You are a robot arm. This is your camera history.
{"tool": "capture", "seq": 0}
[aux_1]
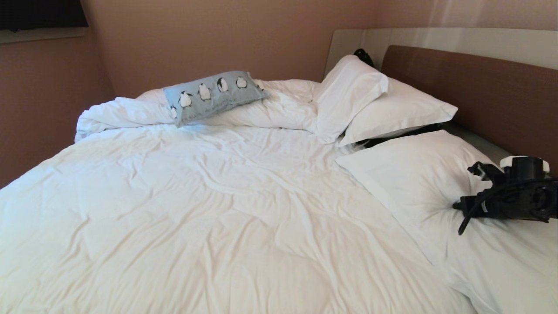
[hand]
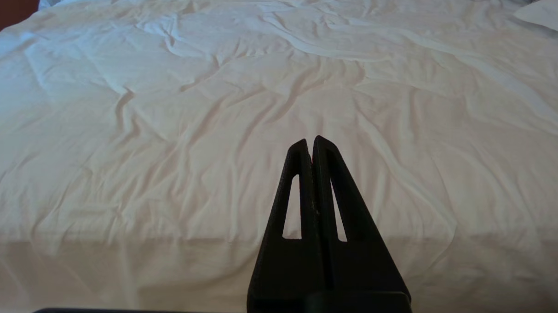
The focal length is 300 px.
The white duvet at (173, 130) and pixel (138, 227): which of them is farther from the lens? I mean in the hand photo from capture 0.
The white duvet at (173, 130).
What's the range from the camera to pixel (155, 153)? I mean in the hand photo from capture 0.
438 mm.
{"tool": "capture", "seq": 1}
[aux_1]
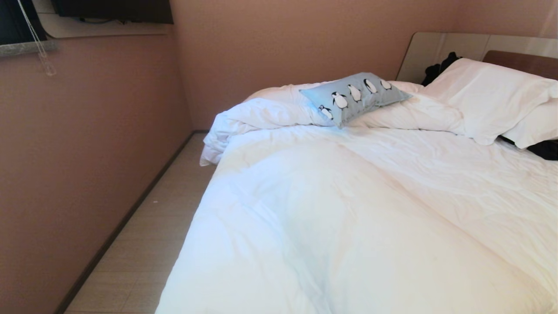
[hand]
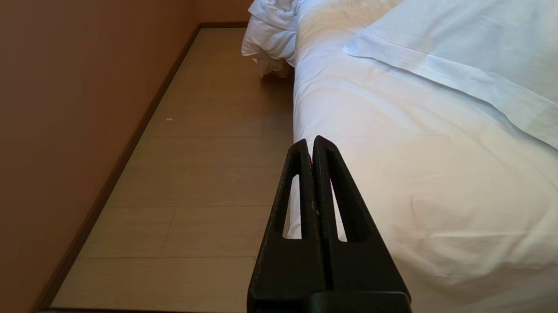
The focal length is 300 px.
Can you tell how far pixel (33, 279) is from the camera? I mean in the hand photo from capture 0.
412 mm.
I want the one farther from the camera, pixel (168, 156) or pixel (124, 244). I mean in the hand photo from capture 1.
Pixel (168, 156).
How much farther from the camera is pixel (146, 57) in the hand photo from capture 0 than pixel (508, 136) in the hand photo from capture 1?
258 mm.
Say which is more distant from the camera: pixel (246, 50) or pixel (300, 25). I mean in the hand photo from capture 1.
Pixel (246, 50).
